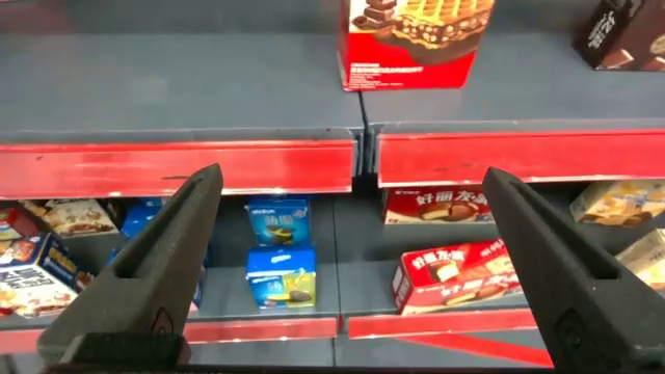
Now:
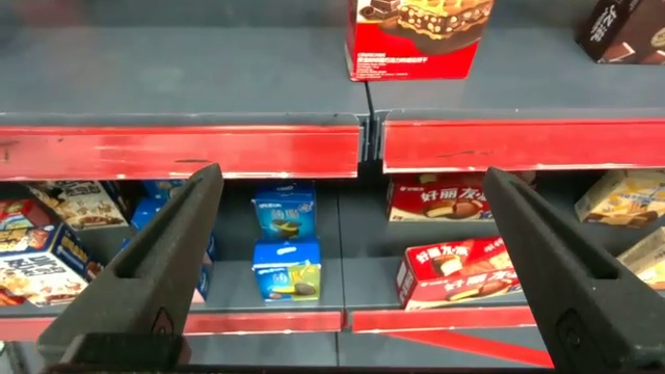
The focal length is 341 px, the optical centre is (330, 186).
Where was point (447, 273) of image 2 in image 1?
[443, 279]
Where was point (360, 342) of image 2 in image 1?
[356, 347]
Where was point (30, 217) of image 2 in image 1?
[16, 226]
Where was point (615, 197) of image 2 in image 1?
[610, 198]
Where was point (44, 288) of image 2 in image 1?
[31, 300]
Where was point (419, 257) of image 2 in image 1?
[415, 262]
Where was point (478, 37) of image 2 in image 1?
[475, 46]
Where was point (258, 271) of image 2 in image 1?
[252, 280]
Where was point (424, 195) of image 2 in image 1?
[419, 199]
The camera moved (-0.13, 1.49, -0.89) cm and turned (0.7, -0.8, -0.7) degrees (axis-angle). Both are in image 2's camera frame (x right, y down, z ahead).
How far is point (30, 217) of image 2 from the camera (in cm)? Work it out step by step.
Match in image 1: (16, 226)
Lens distortion: small
Corrected for the turn = (16, 226) rotated by (-0.7, 0.8, 0.7) degrees = (24, 226)
Shift in y = 226 - 217 = 9 px, too small to triangulate
Depth ≈ 58.7 cm
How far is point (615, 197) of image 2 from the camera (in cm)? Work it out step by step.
Match in image 1: (610, 198)
Lens distortion: small
Corrected for the turn = (610, 198) rotated by (-0.7, 0.8, 0.7) degrees = (618, 206)
Shift in y = 206 - 197 = 9 px, too small to triangulate
Depth ≈ 61.9 cm
